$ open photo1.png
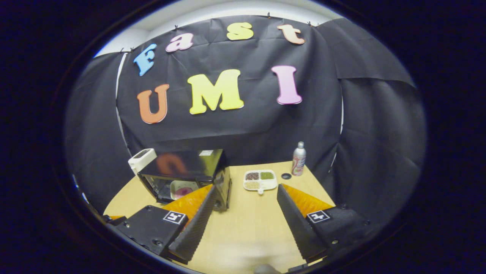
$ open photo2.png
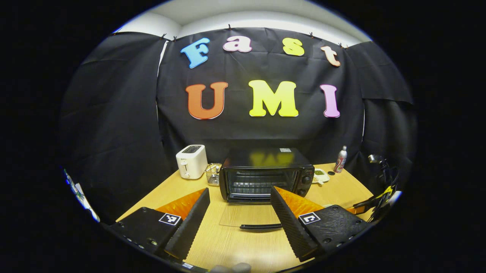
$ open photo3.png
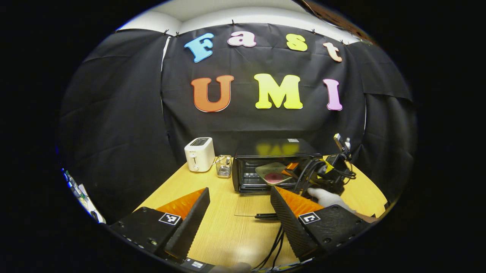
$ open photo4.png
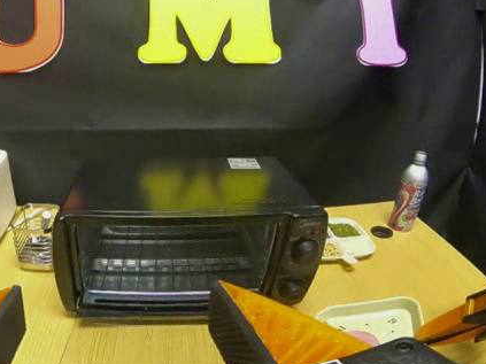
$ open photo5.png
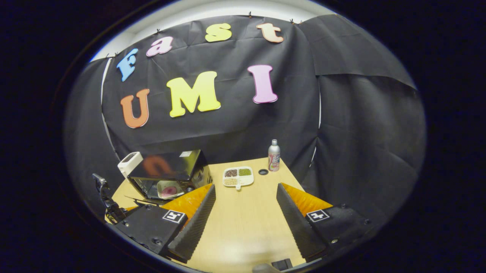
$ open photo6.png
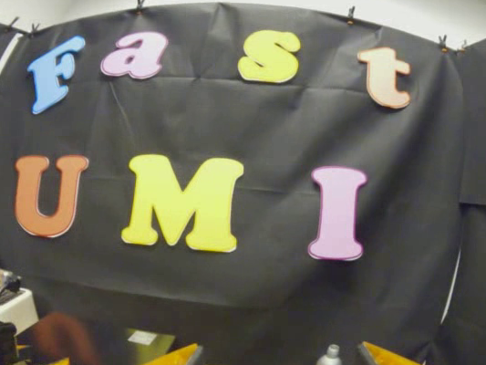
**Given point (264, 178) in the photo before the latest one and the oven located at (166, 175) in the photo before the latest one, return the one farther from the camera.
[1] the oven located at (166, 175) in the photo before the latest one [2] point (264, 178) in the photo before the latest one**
2

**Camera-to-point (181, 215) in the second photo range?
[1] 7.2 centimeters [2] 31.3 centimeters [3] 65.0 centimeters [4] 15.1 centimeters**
1

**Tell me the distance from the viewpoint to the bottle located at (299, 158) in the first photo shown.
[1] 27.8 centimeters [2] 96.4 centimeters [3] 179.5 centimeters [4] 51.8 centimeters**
4

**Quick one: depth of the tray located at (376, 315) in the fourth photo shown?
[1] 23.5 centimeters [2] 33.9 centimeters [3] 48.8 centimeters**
3

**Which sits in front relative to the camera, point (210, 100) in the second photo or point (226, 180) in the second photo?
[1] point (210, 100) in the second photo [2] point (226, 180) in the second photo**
2

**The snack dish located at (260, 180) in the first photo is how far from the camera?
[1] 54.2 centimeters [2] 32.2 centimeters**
1

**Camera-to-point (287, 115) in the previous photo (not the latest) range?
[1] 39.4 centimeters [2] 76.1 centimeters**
2

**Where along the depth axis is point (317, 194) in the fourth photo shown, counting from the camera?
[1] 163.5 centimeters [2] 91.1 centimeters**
2

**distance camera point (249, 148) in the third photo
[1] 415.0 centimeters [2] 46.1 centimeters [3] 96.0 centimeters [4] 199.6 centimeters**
2

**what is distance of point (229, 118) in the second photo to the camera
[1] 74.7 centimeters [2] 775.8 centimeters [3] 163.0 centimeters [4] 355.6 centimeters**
1

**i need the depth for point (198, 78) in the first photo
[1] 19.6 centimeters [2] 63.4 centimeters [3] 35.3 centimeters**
2

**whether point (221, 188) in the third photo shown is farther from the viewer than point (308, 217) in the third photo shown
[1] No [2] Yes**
2

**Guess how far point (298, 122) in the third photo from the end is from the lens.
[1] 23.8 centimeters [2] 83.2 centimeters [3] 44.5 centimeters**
2

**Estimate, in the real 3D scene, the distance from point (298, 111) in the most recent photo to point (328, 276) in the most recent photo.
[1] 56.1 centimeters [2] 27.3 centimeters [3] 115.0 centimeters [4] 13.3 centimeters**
1

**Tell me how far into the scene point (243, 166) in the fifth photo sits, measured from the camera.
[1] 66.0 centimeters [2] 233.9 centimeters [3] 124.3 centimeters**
1

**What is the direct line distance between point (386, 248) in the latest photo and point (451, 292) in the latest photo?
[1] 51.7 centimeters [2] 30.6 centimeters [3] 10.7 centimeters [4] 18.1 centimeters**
2

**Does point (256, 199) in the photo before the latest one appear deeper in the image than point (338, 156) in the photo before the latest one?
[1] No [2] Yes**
1

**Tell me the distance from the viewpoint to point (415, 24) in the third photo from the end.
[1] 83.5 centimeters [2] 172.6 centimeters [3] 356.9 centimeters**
1

